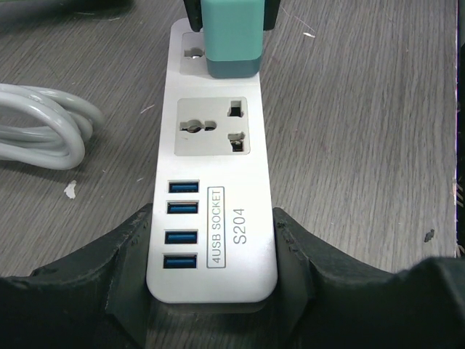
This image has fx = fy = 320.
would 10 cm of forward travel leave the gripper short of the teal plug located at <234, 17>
No.

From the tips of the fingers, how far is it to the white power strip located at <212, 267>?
Around 3.7 cm.

